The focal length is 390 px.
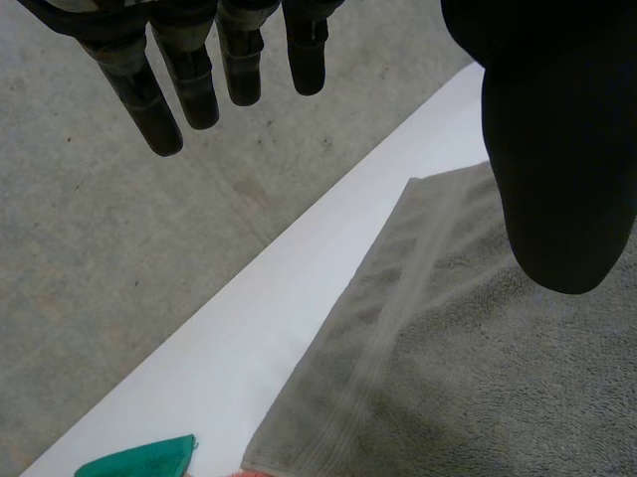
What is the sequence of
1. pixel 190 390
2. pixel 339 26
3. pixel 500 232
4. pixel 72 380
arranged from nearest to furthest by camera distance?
pixel 500 232 → pixel 190 390 → pixel 72 380 → pixel 339 26

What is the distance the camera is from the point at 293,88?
2.329ft

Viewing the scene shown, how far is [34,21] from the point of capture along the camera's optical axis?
20.46 inches

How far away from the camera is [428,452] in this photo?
219 mm

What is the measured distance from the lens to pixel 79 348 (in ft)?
1.90

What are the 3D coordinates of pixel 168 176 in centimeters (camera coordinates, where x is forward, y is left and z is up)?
(61.7, 23.9, 10.4)

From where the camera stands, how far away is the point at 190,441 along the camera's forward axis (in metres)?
0.36

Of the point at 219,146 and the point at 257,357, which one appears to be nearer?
the point at 257,357

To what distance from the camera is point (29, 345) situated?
1.797 ft

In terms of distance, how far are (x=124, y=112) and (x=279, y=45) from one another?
29.1cm

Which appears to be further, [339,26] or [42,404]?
[339,26]

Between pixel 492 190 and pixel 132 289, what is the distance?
52.7 cm

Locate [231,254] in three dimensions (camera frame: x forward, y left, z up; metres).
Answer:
(0.680, 0.153, -0.023)

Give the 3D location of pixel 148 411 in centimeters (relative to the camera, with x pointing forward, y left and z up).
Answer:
(46.7, 20.6, -20.5)

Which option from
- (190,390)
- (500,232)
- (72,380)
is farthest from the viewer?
(72,380)

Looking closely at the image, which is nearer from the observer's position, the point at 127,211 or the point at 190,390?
the point at 190,390

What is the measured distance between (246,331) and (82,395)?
0.31 metres

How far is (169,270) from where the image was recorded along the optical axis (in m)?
0.63

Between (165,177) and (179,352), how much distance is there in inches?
10.63

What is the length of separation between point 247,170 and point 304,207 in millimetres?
129

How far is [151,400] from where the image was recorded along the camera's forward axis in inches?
19.14

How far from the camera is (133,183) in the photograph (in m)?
0.59

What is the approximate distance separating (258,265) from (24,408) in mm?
390
